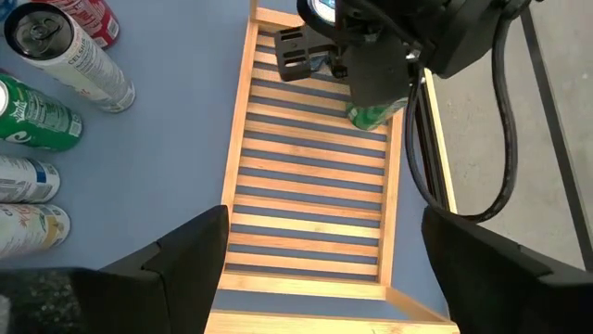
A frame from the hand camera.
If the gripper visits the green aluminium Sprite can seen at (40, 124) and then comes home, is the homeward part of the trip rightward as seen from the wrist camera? yes
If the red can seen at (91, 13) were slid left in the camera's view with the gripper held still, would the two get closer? no
